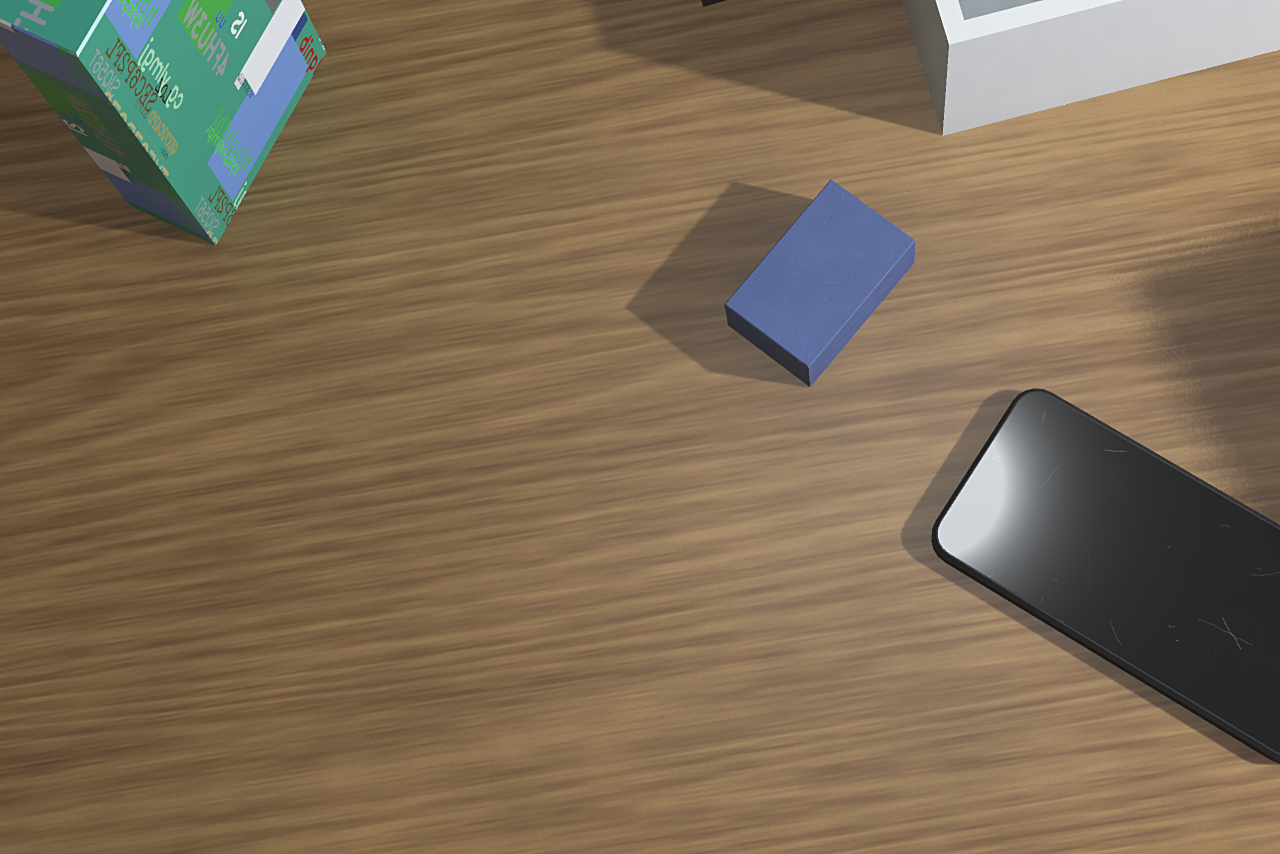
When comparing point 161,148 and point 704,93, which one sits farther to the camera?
point 704,93

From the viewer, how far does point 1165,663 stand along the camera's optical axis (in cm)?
79.2

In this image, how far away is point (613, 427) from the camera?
2.759 ft

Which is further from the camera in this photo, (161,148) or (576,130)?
(576,130)

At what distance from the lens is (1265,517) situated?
0.80 meters

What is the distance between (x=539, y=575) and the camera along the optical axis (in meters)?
0.83

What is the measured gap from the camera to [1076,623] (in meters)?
0.80

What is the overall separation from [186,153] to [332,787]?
221mm

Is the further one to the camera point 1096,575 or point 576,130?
point 576,130

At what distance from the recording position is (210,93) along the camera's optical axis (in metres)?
0.82

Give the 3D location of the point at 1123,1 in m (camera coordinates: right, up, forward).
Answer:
(0.158, 0.139, 0.789)

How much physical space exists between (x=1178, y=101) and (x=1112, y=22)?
0.217 feet

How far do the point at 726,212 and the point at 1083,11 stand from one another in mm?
147

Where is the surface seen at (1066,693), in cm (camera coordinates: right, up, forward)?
(14.2, -8.9, 80.0)

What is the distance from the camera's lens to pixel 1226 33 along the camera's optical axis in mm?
833

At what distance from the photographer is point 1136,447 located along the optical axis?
81.3cm

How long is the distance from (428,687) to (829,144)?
9.44 inches

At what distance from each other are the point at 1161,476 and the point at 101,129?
1.217 feet

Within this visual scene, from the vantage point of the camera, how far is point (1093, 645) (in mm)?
797

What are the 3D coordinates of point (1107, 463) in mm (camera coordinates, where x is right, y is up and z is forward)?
(158, -12, 813)

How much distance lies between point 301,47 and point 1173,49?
1.014ft
